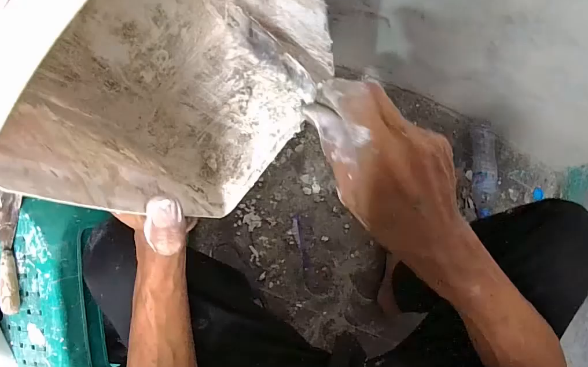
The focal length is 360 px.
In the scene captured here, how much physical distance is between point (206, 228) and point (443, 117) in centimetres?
64.6

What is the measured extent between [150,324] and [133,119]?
199 mm

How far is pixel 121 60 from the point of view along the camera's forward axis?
10.13 inches

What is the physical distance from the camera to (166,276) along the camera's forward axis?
0.300 metres

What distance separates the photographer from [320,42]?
0.256 meters

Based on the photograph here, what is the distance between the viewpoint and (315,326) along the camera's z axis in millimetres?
765

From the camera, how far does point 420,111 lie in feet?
2.791

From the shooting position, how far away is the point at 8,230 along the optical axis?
1.140 feet

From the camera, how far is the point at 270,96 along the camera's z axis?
320 millimetres

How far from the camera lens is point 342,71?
87.2 centimetres

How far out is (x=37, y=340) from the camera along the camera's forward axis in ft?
1.070

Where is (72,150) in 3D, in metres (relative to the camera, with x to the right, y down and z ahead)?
(-0.112, -0.022, 0.158)

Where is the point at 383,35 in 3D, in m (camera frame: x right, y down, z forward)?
(0.188, -0.310, 0.677)

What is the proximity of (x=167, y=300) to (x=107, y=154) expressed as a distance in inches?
6.71

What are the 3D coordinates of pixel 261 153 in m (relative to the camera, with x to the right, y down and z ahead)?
(-0.028, -0.026, 0.315)
